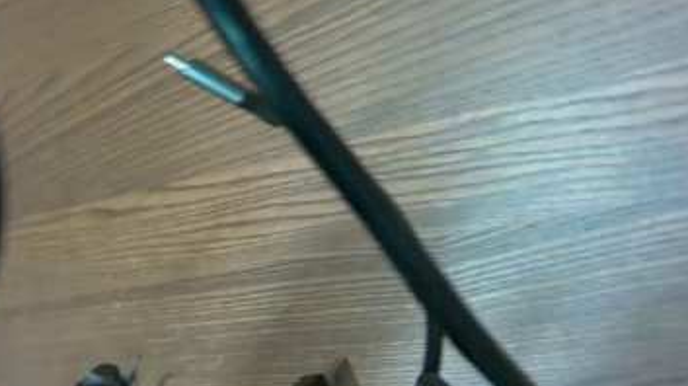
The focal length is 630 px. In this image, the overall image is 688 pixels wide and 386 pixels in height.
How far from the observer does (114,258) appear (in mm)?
484

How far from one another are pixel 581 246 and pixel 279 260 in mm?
190

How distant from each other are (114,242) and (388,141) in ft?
0.762

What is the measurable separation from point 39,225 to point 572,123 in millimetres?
417

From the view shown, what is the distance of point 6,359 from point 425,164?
0.385 m

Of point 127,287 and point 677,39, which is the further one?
point 127,287

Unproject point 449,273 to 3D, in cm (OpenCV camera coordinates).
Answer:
(6.3, 4.9, 39.6)

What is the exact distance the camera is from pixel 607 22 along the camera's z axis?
1.250 feet

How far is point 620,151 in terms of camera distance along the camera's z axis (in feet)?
1.220

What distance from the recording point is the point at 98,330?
482mm

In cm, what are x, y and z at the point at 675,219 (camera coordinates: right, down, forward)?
(17.8, 1.4, 36.0)

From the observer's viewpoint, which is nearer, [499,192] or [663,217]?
[663,217]

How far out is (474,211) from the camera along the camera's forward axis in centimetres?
39.6

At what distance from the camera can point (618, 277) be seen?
366 millimetres

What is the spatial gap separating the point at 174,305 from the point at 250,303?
0.063m

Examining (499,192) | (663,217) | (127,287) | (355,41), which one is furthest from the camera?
(127,287)

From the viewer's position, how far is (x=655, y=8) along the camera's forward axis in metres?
0.373

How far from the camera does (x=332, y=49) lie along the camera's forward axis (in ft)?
1.441

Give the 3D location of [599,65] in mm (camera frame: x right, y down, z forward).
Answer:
(147, -75, 380)

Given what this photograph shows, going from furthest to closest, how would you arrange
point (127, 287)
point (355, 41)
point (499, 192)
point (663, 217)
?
point (127, 287) > point (355, 41) > point (499, 192) > point (663, 217)

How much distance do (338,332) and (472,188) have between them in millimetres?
126

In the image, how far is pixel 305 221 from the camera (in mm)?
433

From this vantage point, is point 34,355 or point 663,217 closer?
point 663,217
